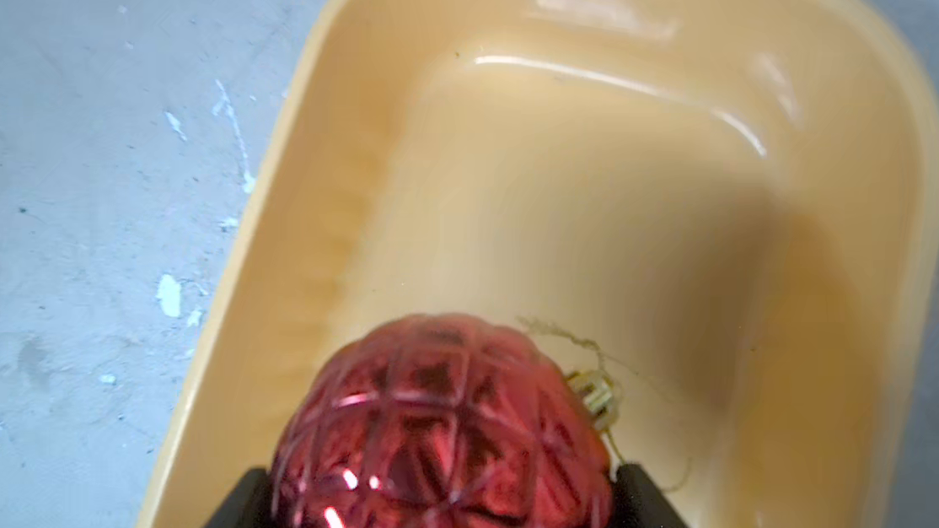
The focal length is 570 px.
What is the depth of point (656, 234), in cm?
19.5
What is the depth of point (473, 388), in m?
0.08
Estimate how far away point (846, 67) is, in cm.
14.4
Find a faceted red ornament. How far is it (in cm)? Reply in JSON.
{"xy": [442, 498], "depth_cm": 7.1}
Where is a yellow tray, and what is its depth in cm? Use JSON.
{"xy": [611, 136], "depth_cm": 20.5}
